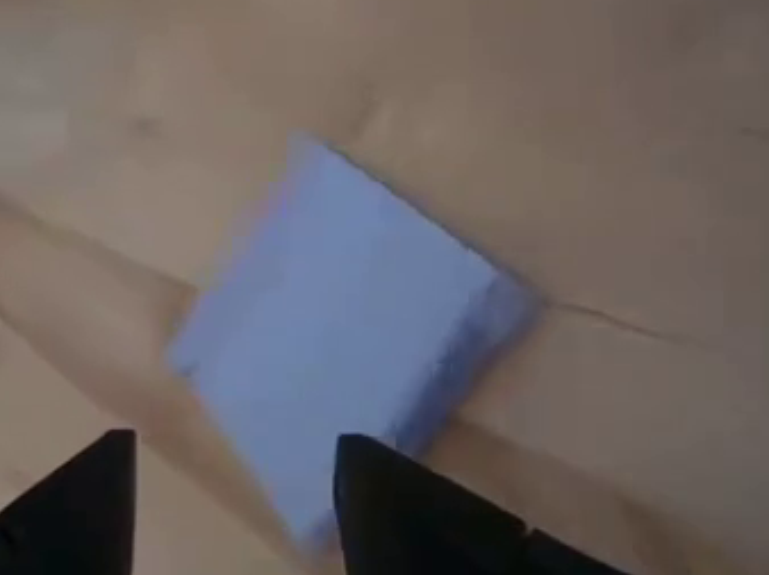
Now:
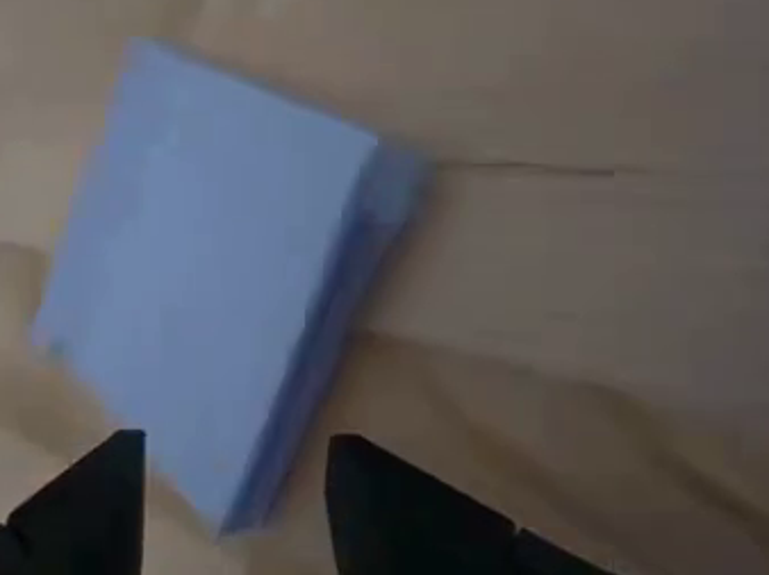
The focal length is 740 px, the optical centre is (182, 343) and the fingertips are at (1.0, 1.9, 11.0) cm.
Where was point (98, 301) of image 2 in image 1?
[235, 344]
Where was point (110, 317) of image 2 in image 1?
[243, 359]
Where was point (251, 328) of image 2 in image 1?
[364, 395]
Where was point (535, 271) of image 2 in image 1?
[602, 400]
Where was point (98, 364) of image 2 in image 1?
[223, 396]
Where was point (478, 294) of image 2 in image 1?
[553, 407]
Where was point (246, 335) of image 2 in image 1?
[359, 400]
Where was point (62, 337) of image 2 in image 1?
[193, 365]
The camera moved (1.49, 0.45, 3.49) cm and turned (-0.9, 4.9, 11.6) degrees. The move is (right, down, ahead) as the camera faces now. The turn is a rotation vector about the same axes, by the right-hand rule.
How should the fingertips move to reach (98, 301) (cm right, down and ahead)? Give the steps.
In image 1: (235, 344)
Lens distortion: small
Without the rotation = (235, 344) rotated by (0.9, -4.9, -11.6) degrees = (170, 328)
Parallax in x = 170 - 98 = 72 px
Pixels from centre = 170 - 182 = -12 px
Depth = (focal length * move right - pixels from centre * move ahead) / parallax = (740 * 1.49 - (-12) * 3.49) / 72 = (1102.6 - (-41.88)) / 72 = 1144.48 / 72 = 15.9 cm
Right of the camera = (x - centre x) * depth / focal length = (98 - 182) * 15.9 / 740 = -1.8 cm
Down from the camera = (y - centre y) * depth / focal length = (301 - 343) * 15.9 / 740 = -0.9 cm
From the fingertips = (right, down, depth) - fingertips = (-1.8, -0.9, 15.9) - (1.0, 1.9, 11.0) = (-2.8, -2.8, 4.9) cm
Between the fingers? no
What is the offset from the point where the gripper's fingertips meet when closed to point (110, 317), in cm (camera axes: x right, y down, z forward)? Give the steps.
In image 1: (243, 359)
Lens distortion: small
Without the rotation = (243, 359) rotated by (0.9, -4.9, -11.6) degrees = (181, 341)
Parallax in x = 181 - 110 = 71 px
Pixels from centre = 181 - 182 = -1 px
Depth = (focal length * move right - pixels from centre * move ahead) / parallax = (740 * 1.49 - (-1) * 3.49) / 71 = (1102.6 - (-3.49)) / 71 = 1106.09 / 71 = 15.6 cm
Right of the camera = (x - centre x) * depth / focal length = (110 - 182) * 15.6 / 740 = -1.5 cm
Down from the camera = (y - centre y) * depth / focal length = (317 - 343) * 15.6 / 740 = -0.5 cm
From the fingertips = (right, down, depth) - fingertips = (-1.5, -0.5, 15.6) - (1.0, 1.9, 11.0) = (-2.5, -2.4, 4.6) cm
Between the fingers? no
